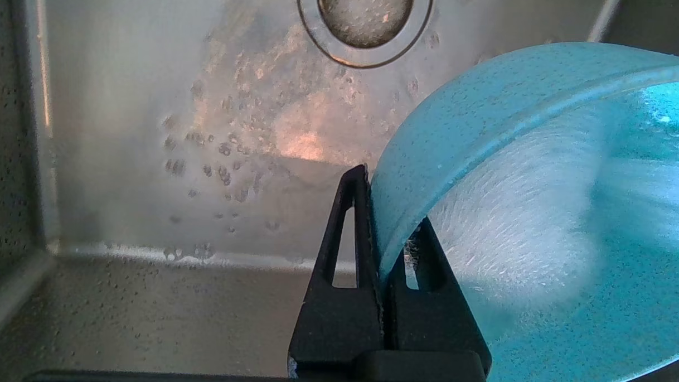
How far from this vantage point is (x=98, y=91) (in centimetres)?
27.4

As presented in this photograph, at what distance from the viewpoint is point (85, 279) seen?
0.298 meters

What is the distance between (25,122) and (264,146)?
0.584 feet

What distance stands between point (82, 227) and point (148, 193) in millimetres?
64

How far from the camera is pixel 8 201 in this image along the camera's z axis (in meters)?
0.262

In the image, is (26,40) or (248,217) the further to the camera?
(248,217)

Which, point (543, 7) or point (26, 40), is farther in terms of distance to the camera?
point (543, 7)

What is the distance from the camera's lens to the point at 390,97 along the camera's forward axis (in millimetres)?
335

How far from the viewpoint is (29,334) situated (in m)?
0.248

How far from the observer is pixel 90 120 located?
280 millimetres

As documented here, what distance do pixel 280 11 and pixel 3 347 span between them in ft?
1.010

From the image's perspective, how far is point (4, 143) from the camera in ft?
0.822

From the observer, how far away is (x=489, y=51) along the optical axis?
34.1cm

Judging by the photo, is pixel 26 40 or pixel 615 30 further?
pixel 615 30

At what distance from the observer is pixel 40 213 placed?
0.962ft

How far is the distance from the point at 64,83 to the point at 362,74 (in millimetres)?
235

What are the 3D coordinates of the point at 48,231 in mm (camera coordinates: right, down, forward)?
(-247, 35, 300)

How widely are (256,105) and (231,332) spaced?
19.2cm

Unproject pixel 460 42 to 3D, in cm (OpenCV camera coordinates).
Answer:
(11.1, -13.7, 33.1)

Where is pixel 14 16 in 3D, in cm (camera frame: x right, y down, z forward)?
(-21.8, -11.7, 23.8)

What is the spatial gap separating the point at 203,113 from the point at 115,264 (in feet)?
0.518
